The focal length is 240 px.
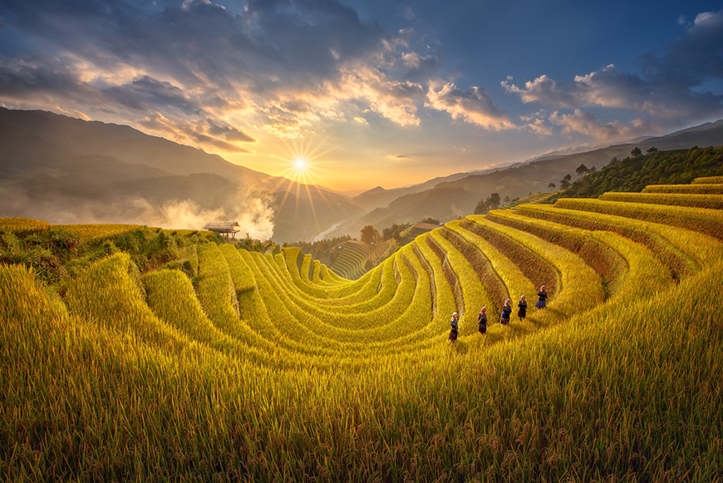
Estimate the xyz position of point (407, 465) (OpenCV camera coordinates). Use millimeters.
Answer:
(428, 2081, 2189)

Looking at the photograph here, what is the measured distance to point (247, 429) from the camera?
8.09 feet

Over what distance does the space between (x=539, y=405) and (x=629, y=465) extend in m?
0.70

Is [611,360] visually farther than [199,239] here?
No

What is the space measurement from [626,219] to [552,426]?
16.7 meters

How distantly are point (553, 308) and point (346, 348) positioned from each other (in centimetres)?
741

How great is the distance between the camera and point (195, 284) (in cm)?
1030

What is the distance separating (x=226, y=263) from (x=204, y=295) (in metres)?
4.07

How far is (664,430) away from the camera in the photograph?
2.45m

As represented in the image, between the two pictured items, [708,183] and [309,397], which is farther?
[708,183]

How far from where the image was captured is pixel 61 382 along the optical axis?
265 cm

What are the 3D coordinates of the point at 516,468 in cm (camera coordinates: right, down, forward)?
(130, 190, 198)

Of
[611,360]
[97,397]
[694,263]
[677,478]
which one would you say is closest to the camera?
[677,478]

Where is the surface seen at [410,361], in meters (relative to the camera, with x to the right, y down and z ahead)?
(0.98, 2.42, 4.78)

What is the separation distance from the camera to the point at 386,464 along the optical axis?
2.18 metres

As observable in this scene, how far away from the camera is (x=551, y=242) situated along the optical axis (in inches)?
552

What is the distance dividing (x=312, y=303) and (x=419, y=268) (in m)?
9.52

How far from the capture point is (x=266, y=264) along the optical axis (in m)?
21.1

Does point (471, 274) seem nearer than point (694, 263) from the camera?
No

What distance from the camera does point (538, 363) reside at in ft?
10.9

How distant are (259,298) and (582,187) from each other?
72.8 m

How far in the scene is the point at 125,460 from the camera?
201 cm

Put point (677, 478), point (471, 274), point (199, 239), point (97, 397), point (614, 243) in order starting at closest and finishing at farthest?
1. point (677, 478)
2. point (97, 397)
3. point (614, 243)
4. point (471, 274)
5. point (199, 239)
